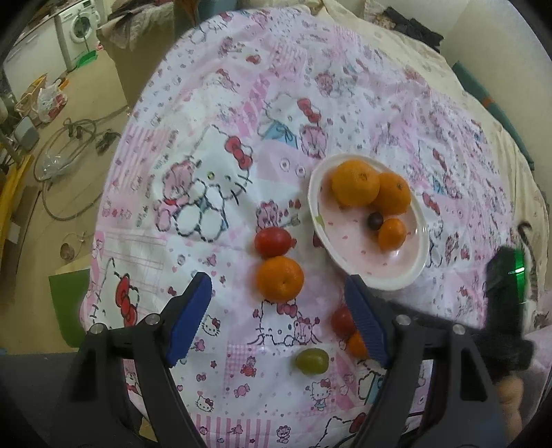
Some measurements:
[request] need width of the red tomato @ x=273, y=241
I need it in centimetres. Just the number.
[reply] 3.8
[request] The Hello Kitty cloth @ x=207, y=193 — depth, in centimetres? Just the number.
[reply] 21.0
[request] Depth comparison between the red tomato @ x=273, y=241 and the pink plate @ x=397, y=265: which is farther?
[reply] pink plate
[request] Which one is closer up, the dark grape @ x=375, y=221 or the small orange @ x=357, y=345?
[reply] small orange
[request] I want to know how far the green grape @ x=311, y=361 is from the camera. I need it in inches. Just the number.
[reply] 6.6
